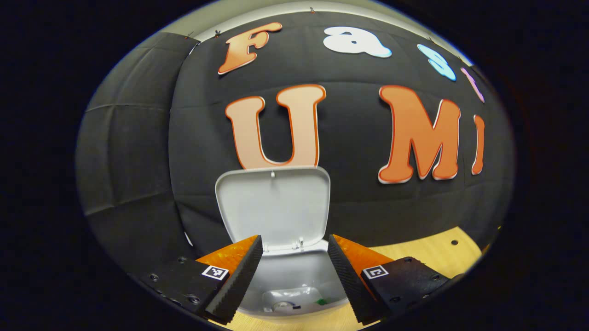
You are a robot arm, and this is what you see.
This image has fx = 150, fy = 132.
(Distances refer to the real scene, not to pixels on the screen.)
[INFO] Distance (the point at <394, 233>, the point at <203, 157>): 82.7 centimetres
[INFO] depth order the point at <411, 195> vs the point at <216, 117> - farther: The point at <216, 117>
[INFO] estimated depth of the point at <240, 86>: 41.5 centimetres
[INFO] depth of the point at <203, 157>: 47.7 centimetres
